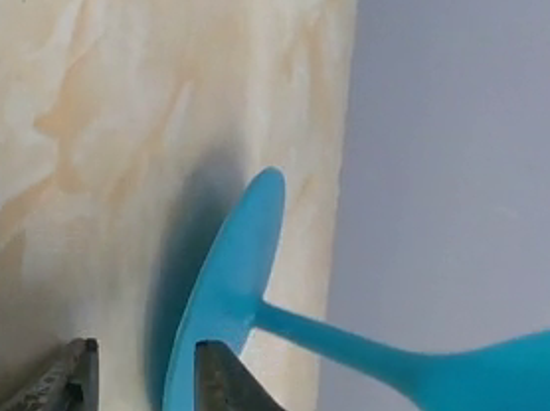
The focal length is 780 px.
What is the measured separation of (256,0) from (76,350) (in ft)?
0.381

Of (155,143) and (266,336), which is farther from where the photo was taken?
(266,336)

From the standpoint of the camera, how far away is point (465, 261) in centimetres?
40.0

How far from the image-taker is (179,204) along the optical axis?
17.9 cm

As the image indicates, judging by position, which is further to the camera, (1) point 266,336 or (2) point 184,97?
(1) point 266,336

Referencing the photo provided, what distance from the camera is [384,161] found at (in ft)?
1.306

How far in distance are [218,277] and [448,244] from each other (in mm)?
239

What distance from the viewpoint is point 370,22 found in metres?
0.384

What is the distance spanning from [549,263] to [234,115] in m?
0.237

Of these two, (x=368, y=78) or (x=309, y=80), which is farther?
(x=368, y=78)

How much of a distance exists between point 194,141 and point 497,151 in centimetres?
23.6

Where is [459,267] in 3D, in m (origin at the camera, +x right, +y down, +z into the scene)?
(0.091, 0.031, 0.402)

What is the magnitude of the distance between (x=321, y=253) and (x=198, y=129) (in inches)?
6.38

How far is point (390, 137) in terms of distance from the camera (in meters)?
0.395

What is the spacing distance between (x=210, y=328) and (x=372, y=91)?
0.750ft

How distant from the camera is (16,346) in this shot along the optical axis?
123 millimetres

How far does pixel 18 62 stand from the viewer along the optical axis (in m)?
0.113

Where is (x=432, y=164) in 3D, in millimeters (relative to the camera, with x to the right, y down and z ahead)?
(75, -19, 394)

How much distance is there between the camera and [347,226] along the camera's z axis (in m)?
0.409

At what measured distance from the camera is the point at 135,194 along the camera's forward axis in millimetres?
157

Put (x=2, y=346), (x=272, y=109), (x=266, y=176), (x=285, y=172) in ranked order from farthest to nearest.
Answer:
(x=285, y=172), (x=272, y=109), (x=266, y=176), (x=2, y=346)

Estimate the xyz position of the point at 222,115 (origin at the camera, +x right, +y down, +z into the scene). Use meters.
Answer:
(-0.014, -0.023, 0.197)

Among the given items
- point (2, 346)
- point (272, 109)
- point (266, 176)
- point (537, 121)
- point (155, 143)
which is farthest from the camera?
point (537, 121)
